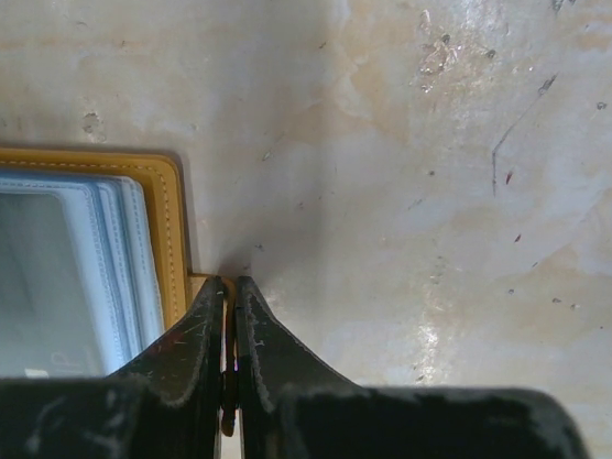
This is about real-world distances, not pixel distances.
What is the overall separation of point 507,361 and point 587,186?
6.2cm

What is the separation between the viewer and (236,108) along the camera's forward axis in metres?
0.120

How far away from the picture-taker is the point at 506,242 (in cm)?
13.6

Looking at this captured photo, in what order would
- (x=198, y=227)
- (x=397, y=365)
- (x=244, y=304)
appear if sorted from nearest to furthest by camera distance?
(x=244, y=304)
(x=198, y=227)
(x=397, y=365)

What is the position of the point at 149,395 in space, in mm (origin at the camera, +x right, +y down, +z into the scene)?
(-12, 13, 37)

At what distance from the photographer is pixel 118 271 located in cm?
13.4

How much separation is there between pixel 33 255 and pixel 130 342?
0.134 feet

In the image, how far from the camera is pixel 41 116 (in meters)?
0.123

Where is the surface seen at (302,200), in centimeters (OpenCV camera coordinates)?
(-0.2, -0.8, 13.3)

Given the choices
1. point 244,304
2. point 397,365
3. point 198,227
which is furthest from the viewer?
point 397,365

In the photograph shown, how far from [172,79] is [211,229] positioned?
0.045 metres

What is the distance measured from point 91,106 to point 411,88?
0.082 m

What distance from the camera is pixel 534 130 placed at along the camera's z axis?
0.120 m

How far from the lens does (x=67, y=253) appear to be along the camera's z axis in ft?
0.431

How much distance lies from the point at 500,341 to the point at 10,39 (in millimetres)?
164

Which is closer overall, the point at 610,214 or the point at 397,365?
the point at 610,214

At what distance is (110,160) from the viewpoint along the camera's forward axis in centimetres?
12.7

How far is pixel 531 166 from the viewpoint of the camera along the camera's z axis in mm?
125

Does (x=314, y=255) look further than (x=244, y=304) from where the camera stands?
Yes

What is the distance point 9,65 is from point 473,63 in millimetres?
116

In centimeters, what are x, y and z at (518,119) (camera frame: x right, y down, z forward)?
(5.0, -2.6, 11.8)

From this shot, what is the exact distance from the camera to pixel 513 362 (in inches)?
6.25
